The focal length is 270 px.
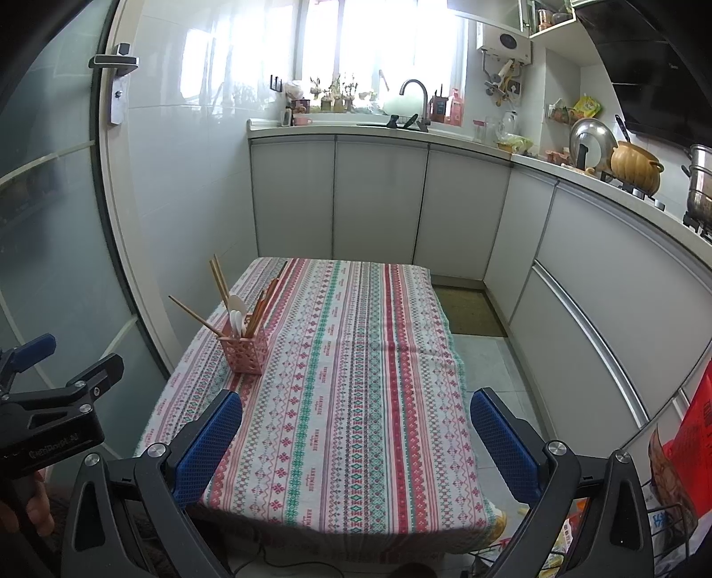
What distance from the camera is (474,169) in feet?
3.450

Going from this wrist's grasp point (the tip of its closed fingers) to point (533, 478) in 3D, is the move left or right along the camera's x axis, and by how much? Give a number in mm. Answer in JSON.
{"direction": "right", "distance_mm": 54}

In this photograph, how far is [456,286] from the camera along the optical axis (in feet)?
4.742

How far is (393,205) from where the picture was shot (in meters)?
1.197

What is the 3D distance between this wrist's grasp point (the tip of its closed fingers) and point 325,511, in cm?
32.4

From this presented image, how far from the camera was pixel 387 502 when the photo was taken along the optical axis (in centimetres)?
34.1

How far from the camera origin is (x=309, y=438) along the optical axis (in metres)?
0.424

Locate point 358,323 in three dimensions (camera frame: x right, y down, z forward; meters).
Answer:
(0.000, 0.025, 0.680)

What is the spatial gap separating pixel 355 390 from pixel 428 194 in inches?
39.14

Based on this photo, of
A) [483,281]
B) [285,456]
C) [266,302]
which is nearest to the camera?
[285,456]

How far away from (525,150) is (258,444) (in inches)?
66.45

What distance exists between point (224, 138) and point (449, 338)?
1071mm

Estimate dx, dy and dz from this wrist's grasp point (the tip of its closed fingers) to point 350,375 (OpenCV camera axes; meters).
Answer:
(-0.016, 0.090, 0.412)

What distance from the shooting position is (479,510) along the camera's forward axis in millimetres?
321

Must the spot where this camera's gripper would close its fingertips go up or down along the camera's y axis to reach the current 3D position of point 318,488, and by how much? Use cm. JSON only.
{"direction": "down", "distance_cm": 23.1}

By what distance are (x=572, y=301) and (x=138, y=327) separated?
1154 millimetres

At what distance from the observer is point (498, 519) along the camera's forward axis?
33.5 cm

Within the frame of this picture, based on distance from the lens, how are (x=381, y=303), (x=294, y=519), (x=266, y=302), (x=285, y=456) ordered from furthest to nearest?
(x=381, y=303) → (x=266, y=302) → (x=285, y=456) → (x=294, y=519)

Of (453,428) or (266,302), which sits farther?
(266,302)

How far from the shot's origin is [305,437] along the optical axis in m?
0.425

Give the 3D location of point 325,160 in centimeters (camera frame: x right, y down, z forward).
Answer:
(-14.6, -68.1, 108.5)

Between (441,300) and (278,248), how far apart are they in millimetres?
888

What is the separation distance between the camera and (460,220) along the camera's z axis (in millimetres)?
1210

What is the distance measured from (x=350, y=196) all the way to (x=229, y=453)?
1.128 m

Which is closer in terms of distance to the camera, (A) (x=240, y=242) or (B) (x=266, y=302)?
(B) (x=266, y=302)

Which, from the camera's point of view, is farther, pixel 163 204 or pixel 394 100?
pixel 394 100

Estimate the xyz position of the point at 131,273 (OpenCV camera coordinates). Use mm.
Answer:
(-453, -79, 407)
